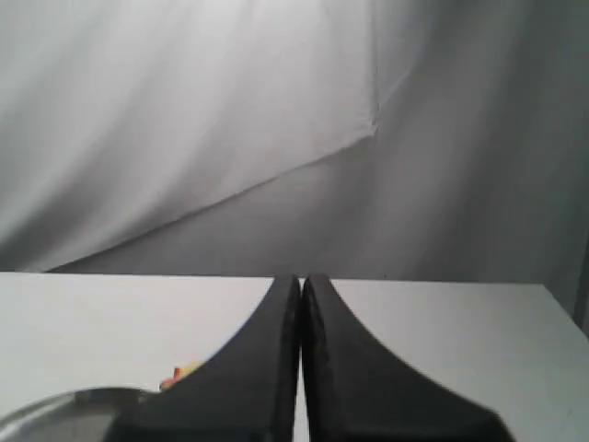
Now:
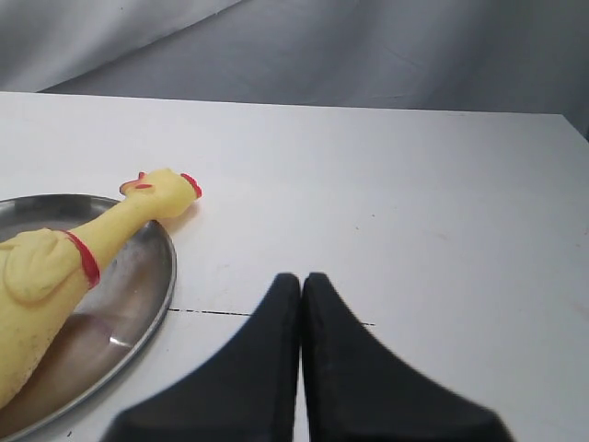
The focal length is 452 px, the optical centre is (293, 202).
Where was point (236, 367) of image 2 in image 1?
on the gripper
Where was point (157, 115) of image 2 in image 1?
[187, 296]
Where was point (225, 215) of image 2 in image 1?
hidden
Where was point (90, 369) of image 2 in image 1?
out of view
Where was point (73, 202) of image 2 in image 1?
[118, 398]
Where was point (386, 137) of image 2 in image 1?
[387, 313]
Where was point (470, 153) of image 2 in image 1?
[462, 329]
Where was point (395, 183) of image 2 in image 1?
hidden
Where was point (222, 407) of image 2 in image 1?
on the gripper
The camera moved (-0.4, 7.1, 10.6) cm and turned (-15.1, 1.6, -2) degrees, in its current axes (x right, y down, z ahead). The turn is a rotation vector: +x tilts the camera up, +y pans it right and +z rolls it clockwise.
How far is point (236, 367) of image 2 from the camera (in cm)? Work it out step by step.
In image 1: it moves with the camera, so can't triangulate
Depth by eye ~ 7.2 cm
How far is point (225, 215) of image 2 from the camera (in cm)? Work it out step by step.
In image 1: hidden, so can't triangulate
Depth by eye ~ 44.4 cm
